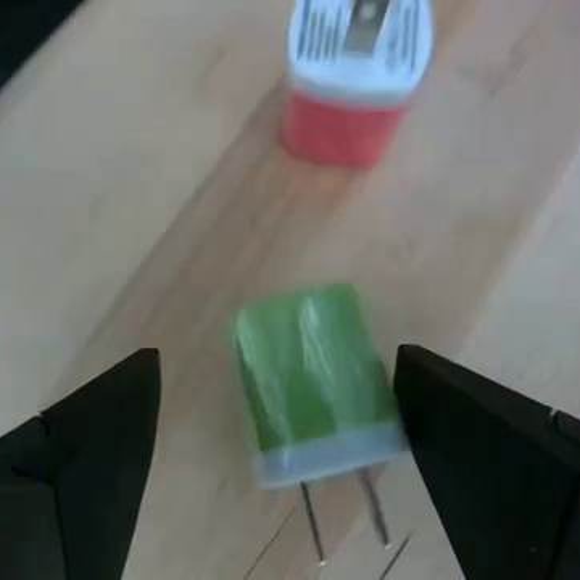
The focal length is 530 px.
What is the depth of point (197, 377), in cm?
12.4
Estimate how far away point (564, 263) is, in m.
0.13
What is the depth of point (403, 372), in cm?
10.3
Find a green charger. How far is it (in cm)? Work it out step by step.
Location: (311, 384)
Edge pixels: (253, 436), (396, 405)
Apparent size = √((396 - 253)² + (436 - 405)²) = 146 px
Physical size ≈ 2.7 cm
Distance = focal length · physical size / apparent size = 530 · 2.7 / 146 = 9.8 cm
